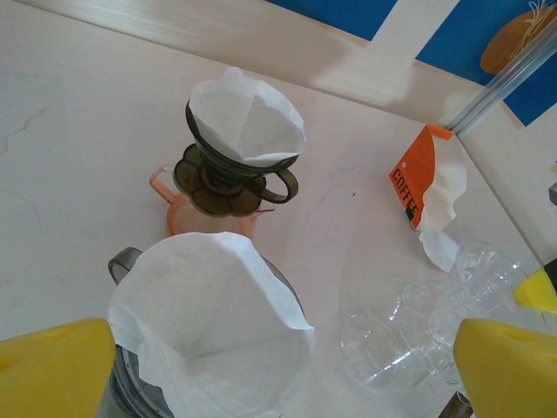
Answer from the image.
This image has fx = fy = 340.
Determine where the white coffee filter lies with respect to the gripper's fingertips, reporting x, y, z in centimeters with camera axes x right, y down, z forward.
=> -4.5, 3.6, 11.8
